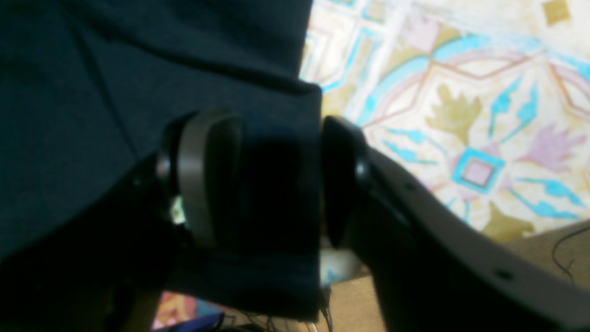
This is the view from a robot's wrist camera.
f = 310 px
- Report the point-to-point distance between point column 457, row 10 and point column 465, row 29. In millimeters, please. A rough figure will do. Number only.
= 7
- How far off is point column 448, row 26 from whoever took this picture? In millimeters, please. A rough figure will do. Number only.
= 107
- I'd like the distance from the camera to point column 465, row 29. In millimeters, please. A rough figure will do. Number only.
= 107
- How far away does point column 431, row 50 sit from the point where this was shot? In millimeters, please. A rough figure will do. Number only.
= 110
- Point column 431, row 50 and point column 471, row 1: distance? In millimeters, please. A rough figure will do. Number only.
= 19
